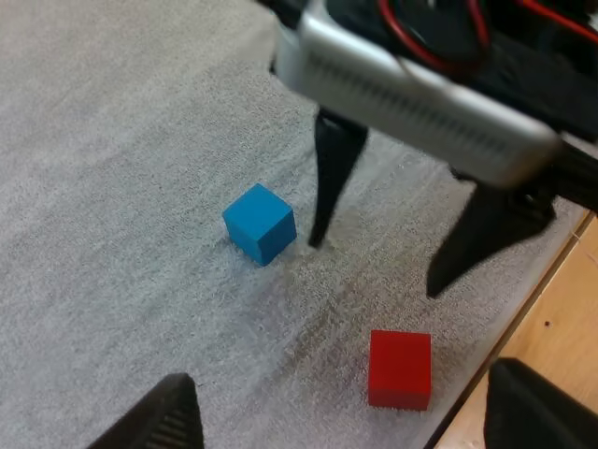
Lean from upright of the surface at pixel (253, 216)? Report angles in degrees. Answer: 89
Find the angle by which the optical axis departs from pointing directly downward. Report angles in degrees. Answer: 34
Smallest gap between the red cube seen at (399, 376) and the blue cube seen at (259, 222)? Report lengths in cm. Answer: 11.3
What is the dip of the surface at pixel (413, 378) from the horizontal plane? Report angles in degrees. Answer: 17
